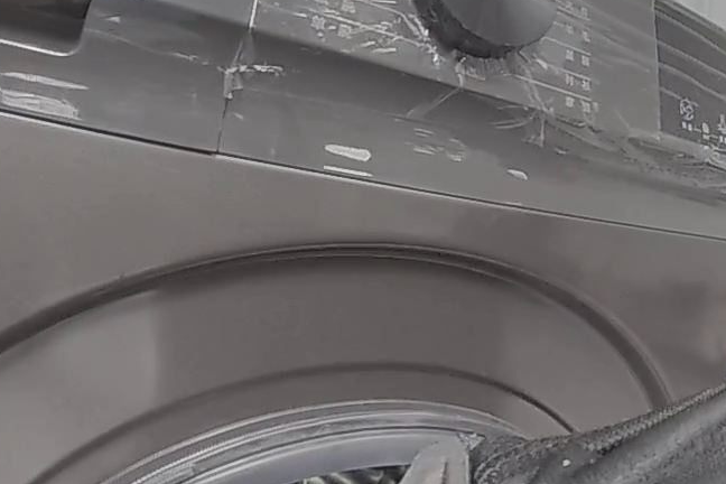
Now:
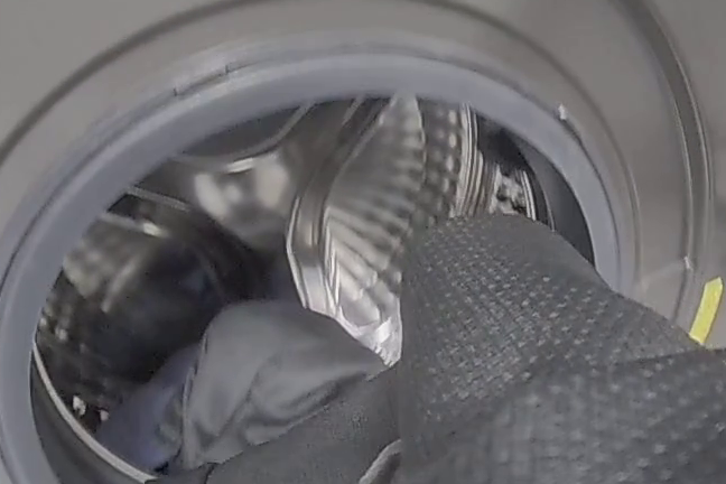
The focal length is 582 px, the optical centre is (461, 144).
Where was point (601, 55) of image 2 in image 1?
[572, 380]
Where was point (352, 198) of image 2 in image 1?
hidden
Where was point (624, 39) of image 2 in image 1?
[595, 361]
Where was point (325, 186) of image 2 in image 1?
hidden
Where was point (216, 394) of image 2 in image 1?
out of view
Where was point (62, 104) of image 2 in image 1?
out of view
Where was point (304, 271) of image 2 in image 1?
out of view
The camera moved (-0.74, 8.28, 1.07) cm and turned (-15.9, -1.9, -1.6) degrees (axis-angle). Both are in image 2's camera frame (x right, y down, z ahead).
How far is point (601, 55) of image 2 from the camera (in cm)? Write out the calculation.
In image 1: (572, 380)
Lens distortion: too large to triangulate
Depth by eye ≈ 27.9 cm
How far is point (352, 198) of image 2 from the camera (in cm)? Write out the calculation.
In image 1: hidden, so can't triangulate
Depth by eye ≈ 55.2 cm
